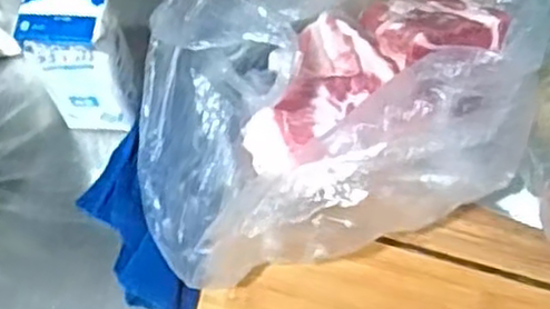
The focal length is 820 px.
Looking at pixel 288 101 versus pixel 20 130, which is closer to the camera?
pixel 288 101

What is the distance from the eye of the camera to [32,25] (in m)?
0.53

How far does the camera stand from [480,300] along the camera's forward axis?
53.7cm

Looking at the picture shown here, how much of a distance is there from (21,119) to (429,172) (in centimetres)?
33.1

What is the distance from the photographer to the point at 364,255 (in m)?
0.56

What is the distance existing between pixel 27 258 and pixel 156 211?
0.12 meters

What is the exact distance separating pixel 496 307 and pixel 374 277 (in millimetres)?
81

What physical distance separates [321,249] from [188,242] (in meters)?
0.10

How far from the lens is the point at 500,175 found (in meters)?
0.51

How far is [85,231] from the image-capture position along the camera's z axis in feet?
1.98

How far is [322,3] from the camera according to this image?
58.4 centimetres

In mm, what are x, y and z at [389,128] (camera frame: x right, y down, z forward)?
(68, -16, 486)

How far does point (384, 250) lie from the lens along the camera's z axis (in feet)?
1.84

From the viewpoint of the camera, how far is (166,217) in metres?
0.55

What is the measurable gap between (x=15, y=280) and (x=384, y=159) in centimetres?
29.1

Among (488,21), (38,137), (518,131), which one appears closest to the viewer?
(518,131)

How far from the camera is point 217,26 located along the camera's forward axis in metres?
0.53

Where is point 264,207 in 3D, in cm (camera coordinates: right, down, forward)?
(-0.6, 3.2, 49.3)

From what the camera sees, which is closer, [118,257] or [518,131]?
[518,131]

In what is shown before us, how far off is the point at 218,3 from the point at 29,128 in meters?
0.21

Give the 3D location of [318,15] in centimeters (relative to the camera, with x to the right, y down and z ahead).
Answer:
(3.1, -9.9, 57.8)

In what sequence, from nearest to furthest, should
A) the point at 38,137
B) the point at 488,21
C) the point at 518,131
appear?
the point at 518,131, the point at 488,21, the point at 38,137

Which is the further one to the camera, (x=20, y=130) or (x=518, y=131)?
(x=20, y=130)
